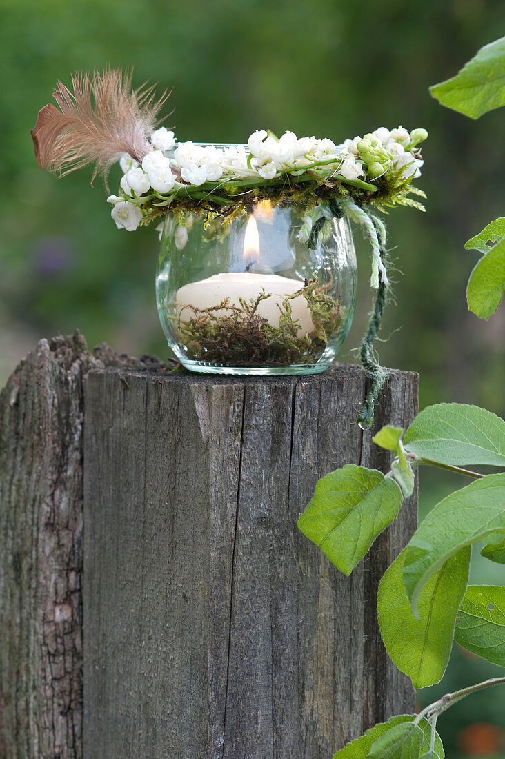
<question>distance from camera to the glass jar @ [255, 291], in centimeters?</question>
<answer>Its depth is about 41.1 cm.</answer>
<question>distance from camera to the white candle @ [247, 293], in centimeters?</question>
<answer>Its depth is about 41.1 cm.</answer>
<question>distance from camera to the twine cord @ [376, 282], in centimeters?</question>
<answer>Its depth is about 41.0 cm.</answer>
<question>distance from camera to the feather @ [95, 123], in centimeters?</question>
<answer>Its depth is about 43.4 cm.</answer>
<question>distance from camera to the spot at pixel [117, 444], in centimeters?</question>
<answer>Its depth is about 44.6 cm.</answer>
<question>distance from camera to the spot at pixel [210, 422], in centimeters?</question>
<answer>Its depth is about 40.1 cm.</answer>
